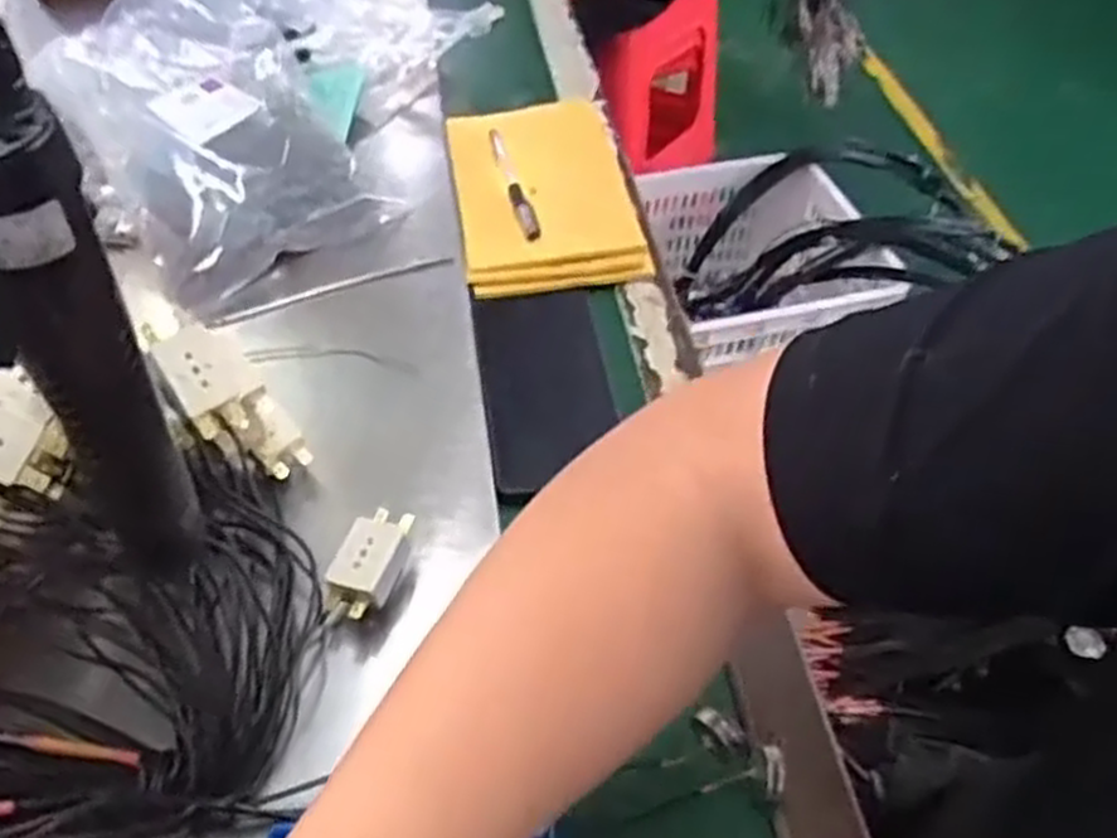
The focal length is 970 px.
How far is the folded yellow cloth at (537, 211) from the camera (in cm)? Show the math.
Edge pixels: (536, 105), (563, 291)
True span: about 14.5 cm
Span in the image = sqrt((563 - 536)^2 + (291 - 105)^2) = 188 px
Distance = focal length * true span / span in the image = 970 * 14.5 / 188 = 74.8 cm
